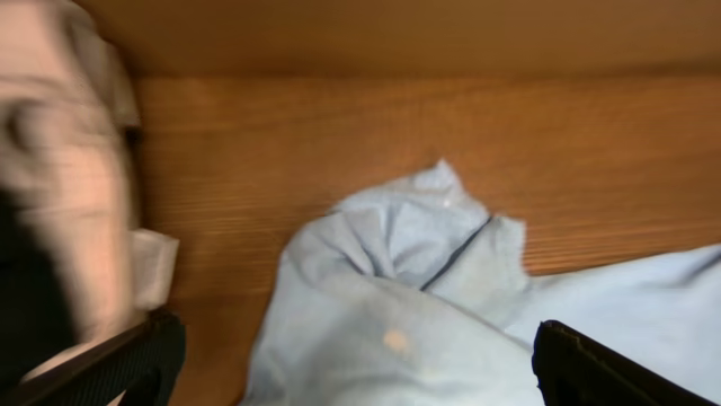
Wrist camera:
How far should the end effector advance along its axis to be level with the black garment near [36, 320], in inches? 1.7 in
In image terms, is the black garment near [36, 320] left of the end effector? yes
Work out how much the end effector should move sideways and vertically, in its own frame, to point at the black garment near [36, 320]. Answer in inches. left by 5.2 in / down by 1.5 in
